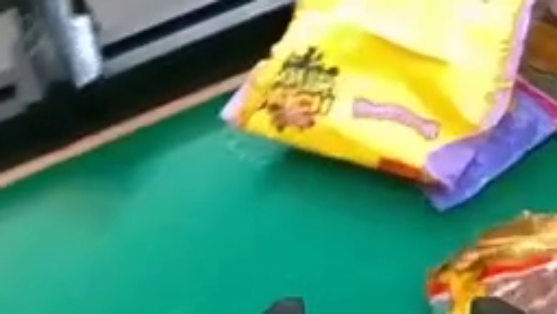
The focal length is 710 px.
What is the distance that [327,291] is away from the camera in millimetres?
181

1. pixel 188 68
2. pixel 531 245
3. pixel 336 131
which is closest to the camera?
pixel 531 245

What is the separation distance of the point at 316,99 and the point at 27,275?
9.5 cm

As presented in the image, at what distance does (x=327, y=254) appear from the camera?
18.7 cm

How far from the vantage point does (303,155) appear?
207mm

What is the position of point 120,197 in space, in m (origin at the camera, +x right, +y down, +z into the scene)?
(-0.046, 0.012, 0.211)

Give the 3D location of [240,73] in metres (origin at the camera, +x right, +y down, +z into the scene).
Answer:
(-0.012, -0.027, 0.232)

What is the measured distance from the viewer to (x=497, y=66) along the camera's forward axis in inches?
7.23

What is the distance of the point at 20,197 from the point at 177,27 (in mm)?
70

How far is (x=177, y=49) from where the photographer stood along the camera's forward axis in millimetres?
220

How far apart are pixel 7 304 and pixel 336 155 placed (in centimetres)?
9.9

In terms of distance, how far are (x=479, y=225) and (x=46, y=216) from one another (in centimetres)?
12.4

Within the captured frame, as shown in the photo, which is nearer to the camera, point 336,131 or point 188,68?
point 336,131

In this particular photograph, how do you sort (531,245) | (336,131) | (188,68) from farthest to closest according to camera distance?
(188,68), (336,131), (531,245)

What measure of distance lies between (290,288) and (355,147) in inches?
1.62

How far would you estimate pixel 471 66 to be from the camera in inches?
7.27

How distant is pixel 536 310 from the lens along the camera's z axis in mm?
157

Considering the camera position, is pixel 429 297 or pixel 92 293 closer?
pixel 429 297

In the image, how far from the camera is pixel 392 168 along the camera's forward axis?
0.187 metres

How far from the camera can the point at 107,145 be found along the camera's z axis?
8.80 inches

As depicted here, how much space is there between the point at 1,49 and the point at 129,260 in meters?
1.552

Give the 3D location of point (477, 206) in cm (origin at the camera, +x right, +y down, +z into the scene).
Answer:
(5.4, 1.3, 18.7)
